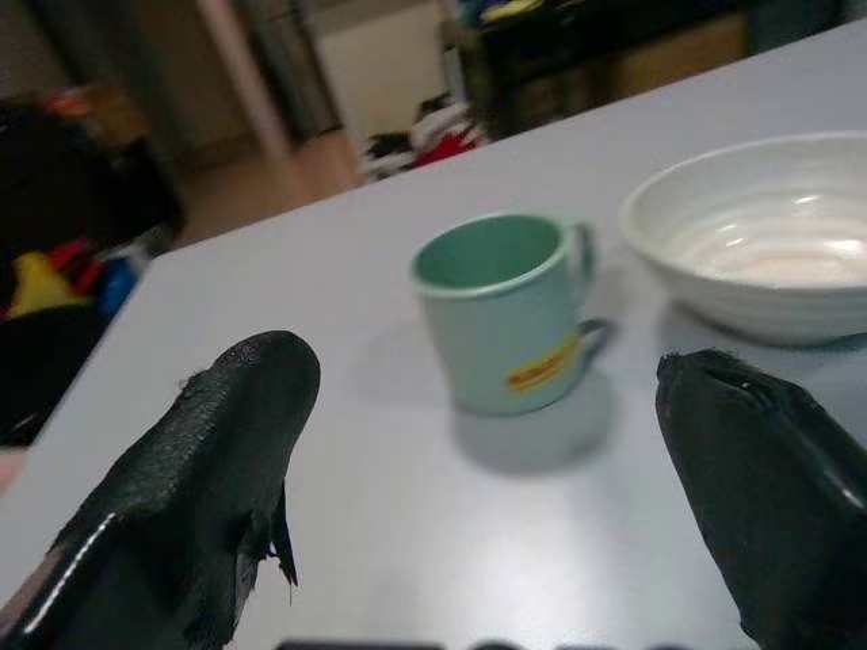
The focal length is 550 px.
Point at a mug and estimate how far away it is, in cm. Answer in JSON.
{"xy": [519, 359], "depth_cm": 26.3}
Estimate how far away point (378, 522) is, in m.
0.254
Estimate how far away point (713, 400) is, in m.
0.081
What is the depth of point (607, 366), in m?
0.295
